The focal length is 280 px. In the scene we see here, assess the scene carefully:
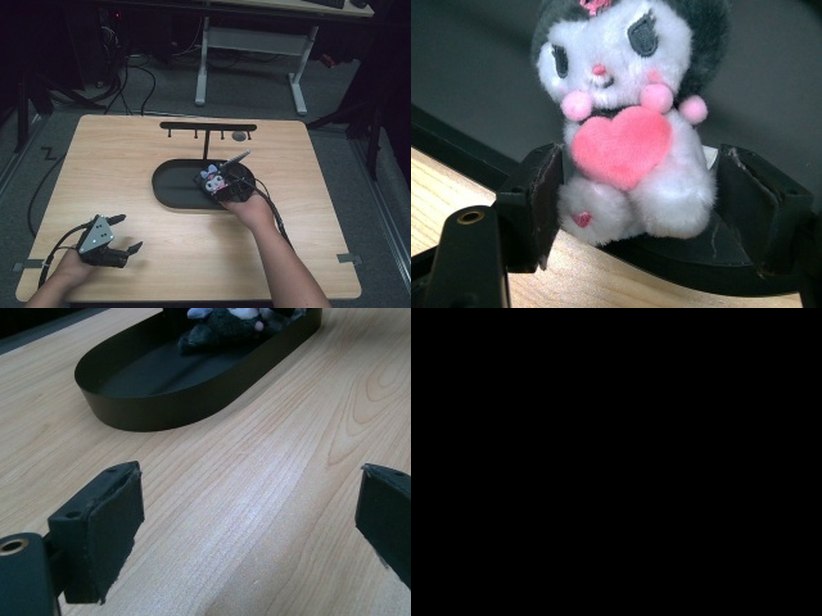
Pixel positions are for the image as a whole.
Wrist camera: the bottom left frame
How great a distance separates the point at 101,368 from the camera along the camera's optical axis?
283 millimetres

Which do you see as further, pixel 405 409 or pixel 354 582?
pixel 405 409

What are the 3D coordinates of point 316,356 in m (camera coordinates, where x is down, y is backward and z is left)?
(-0.101, -0.259, -0.106)

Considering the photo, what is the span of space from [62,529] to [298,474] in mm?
132

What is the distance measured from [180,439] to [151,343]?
17.1 centimetres

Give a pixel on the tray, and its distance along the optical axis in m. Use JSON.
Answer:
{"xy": [162, 404], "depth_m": 0.202}

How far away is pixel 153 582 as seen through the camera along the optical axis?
132 mm

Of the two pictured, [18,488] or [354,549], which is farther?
[18,488]

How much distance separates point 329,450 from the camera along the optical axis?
0.563ft

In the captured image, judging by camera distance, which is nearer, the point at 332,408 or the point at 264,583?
the point at 264,583

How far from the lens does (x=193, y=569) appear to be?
13.3 cm

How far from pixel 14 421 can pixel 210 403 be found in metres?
0.183

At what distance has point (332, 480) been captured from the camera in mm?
155

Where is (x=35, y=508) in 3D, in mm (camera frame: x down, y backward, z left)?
(29, -179, 106)

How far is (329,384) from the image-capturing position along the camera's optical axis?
0.223 metres

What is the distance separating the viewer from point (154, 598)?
0.416ft

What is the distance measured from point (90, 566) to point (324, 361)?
0.256 metres

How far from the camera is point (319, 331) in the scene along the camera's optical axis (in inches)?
11.64
